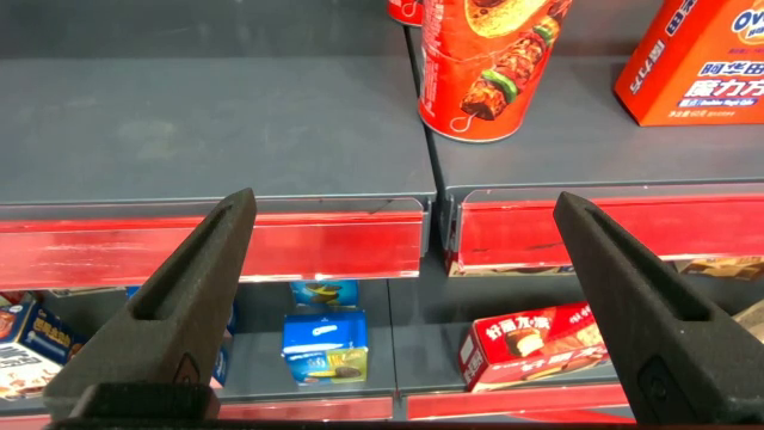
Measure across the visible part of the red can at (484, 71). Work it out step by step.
Real size ~ 6.4 cm
Edges: (423, 71), (543, 71)
Size in pixels = 543 - 423 = 120 px
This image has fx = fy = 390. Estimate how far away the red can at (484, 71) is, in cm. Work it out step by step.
Distance = focal length * real size / size in pixels = 390 * 6.4 / 120 = 20.8 cm
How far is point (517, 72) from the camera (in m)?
0.199
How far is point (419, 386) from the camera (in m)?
0.505
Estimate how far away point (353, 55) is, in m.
0.283
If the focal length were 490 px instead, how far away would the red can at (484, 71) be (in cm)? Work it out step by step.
Distance = focal length * real size / size in pixels = 490 * 6.4 / 120 = 26.1 cm
